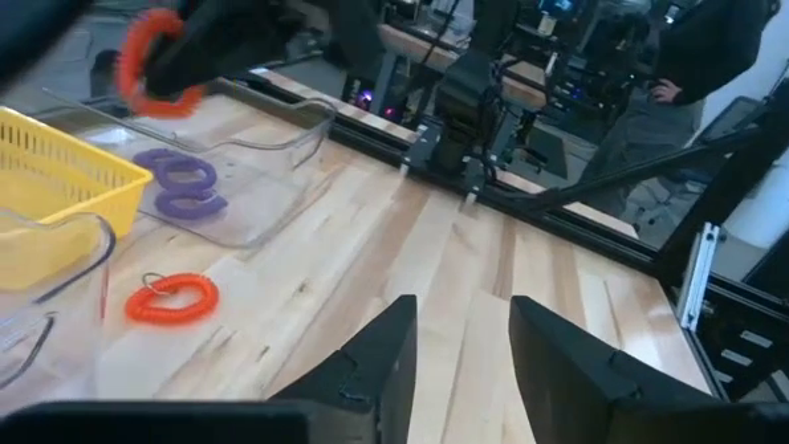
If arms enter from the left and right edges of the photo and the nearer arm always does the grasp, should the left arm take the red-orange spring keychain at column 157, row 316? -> yes
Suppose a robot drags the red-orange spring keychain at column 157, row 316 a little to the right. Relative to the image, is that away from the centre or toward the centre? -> toward the centre
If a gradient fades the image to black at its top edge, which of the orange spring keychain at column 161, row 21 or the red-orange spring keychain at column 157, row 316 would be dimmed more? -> the orange spring keychain
